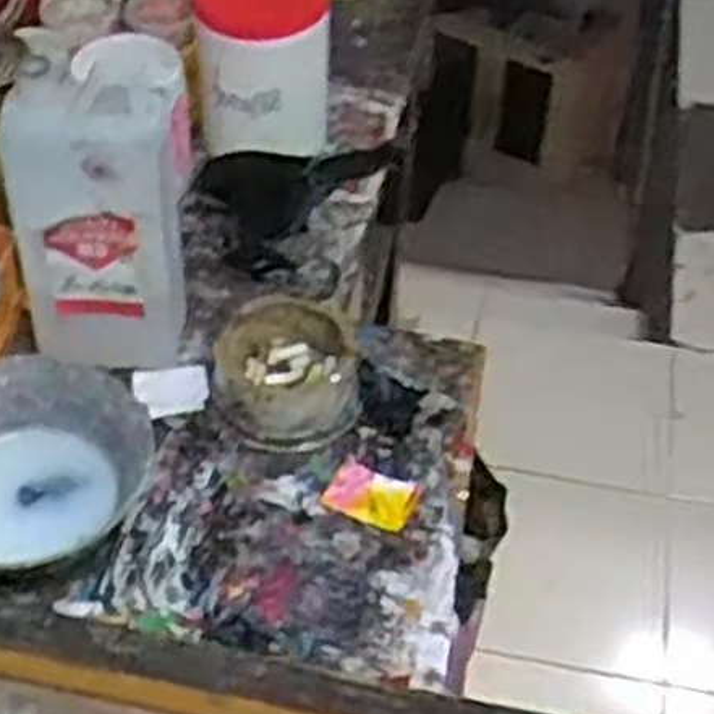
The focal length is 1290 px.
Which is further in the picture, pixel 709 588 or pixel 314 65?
pixel 709 588

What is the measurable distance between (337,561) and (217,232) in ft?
1.043

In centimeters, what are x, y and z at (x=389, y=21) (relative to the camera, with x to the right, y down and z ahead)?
(3.2, -33.9, 131.3)

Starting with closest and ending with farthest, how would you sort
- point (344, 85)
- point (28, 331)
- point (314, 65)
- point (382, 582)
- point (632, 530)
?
point (382, 582) → point (28, 331) → point (314, 65) → point (344, 85) → point (632, 530)

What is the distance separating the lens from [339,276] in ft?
3.143

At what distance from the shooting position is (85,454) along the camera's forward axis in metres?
0.792

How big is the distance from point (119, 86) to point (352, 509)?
0.293 meters

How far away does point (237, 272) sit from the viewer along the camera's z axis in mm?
960

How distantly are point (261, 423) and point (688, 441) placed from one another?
1267mm

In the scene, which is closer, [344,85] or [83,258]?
[83,258]

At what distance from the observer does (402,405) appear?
0.851 meters

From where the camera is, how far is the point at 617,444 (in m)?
1.948

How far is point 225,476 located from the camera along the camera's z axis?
0.813 meters

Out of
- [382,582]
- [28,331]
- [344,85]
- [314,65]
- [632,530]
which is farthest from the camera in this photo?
[632,530]

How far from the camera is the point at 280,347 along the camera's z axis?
868 mm

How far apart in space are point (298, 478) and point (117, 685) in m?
0.285

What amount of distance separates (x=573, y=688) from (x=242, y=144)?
2.923 feet

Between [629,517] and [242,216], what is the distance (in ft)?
3.206

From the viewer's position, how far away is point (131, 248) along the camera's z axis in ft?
2.631

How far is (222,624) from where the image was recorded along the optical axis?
73.7cm

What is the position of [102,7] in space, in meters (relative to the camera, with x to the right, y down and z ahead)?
(-0.205, -0.281, 1.031)

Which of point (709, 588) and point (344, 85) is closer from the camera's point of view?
point (344, 85)

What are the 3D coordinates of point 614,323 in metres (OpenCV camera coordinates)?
(0.401, -0.053, 2.043)
